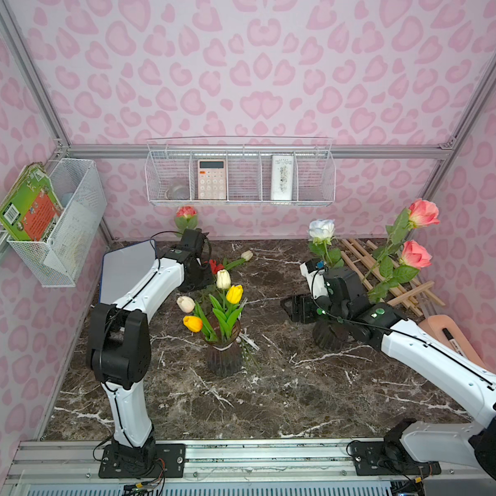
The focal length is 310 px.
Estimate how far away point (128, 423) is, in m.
0.59
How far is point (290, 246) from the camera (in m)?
1.21
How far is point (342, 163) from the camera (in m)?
1.03
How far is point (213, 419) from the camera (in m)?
0.81
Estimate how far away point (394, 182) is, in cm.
108.4
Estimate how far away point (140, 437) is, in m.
0.63
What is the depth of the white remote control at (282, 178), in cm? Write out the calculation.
Edges: (282, 155), (282, 201)
True size ≈ 13.5 cm
Apparent size = 201 - 155 = 46 px
Distance from the camera = focal length · true size / apparent size = 310 · 13.5 / 46 = 91.0 cm
